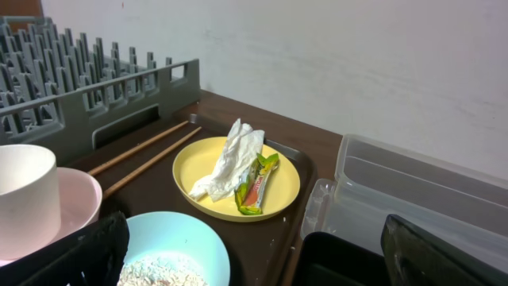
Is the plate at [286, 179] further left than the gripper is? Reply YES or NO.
NO

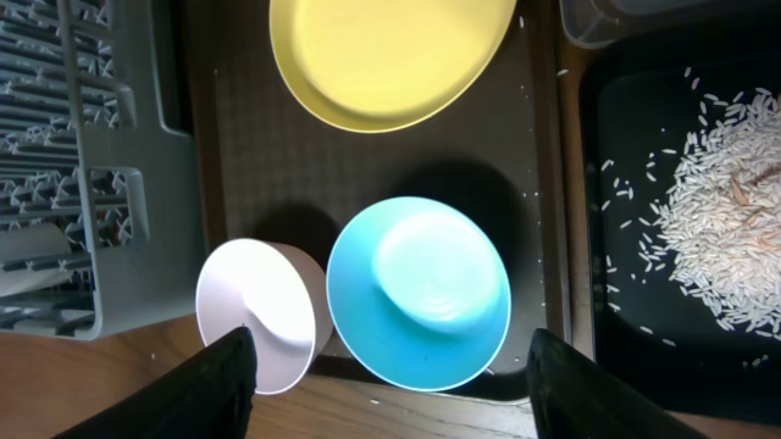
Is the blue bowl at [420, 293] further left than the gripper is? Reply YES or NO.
NO

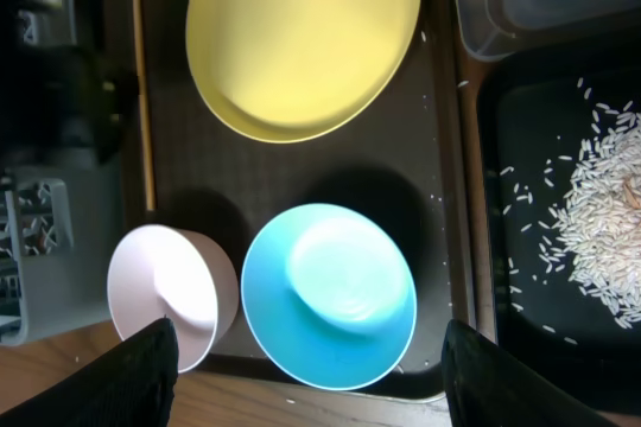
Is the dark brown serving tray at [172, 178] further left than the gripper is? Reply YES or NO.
YES

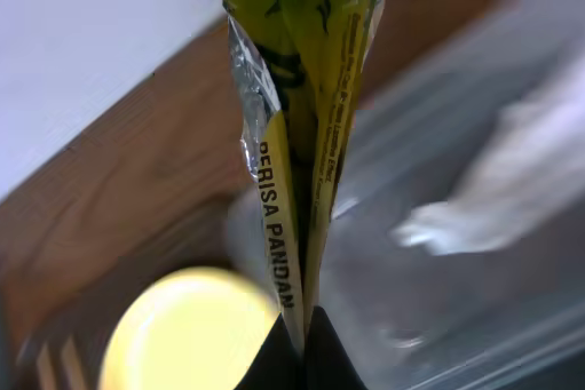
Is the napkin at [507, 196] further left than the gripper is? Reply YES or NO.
NO

